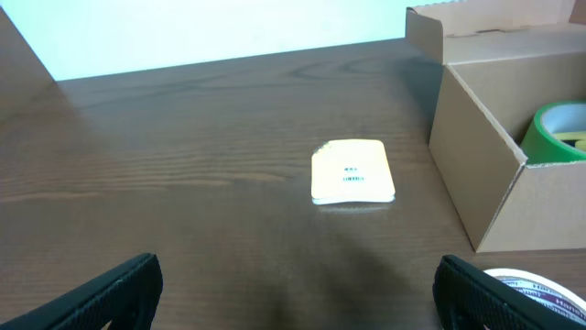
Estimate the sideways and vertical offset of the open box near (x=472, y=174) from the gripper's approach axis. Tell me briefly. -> Go 0.138 m to the right and 0.036 m down.
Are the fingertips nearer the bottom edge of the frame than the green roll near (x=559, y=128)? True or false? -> True.
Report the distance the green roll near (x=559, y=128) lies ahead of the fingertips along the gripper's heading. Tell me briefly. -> About 0.202 m along the axis.
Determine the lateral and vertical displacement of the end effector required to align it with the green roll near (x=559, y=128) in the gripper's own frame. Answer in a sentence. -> Move the gripper 0.257 m to the right and 0.022 m down.
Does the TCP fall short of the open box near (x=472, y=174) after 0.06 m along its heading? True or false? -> true
